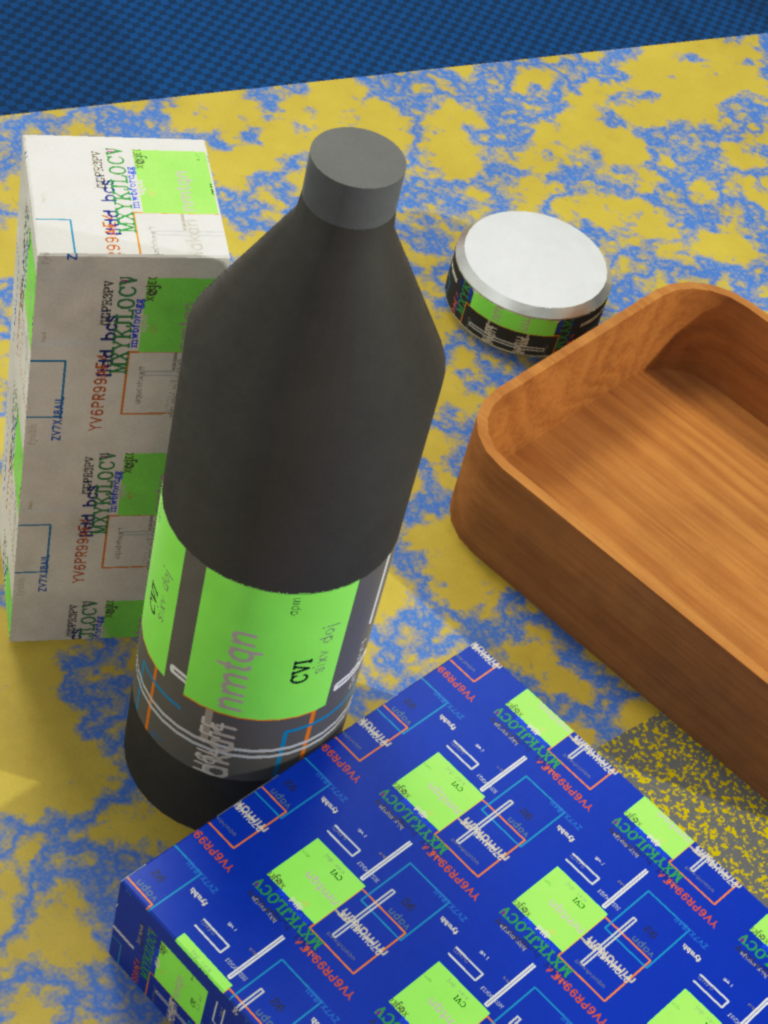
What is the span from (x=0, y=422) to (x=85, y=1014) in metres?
0.31

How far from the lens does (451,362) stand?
100.3 cm

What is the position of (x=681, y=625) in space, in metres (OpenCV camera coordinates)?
(0.128, 0.049, 0.834)

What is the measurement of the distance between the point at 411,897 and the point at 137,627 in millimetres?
192

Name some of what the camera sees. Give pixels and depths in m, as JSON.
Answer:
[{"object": "can", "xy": [527, 282], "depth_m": 1.003}, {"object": "box", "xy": [97, 371], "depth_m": 0.719}]

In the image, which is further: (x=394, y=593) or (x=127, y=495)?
(x=394, y=593)

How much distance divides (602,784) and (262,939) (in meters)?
0.16

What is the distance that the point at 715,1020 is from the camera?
70.8 centimetres

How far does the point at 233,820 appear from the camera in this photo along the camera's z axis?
72.7 centimetres

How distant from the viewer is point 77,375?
719mm

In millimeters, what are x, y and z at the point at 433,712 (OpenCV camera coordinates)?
(20, 81, 779)

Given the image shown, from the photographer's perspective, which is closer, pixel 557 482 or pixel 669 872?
pixel 669 872

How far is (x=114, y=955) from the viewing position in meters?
0.74

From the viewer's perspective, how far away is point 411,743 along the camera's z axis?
76.6 cm

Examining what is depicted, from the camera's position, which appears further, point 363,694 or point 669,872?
point 363,694

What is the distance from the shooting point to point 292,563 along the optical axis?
2.170 ft

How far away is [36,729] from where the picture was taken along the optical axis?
802 mm

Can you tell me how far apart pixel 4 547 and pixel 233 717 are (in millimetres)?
171
